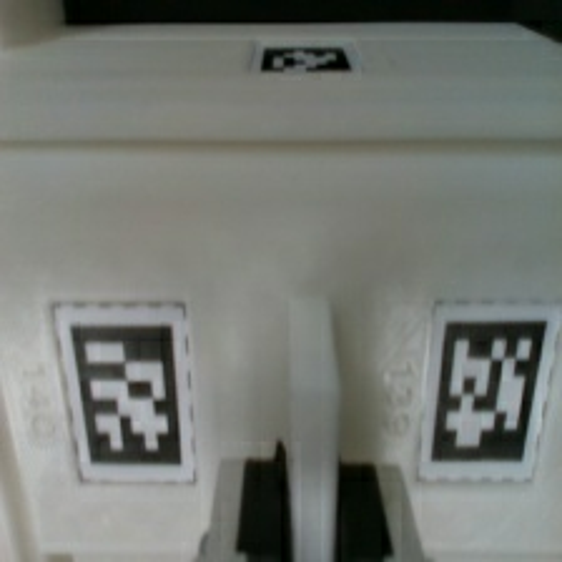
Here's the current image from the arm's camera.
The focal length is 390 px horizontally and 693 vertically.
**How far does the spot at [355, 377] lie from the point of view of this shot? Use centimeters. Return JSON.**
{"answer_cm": 7.4}

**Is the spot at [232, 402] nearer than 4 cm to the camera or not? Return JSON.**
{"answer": false}

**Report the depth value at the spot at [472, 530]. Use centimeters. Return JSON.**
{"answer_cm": 9.5}

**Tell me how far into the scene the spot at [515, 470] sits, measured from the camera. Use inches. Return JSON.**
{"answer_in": 3.6}

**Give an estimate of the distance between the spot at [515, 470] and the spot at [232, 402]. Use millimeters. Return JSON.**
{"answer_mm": 65}

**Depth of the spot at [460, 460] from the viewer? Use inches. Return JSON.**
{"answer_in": 3.6}

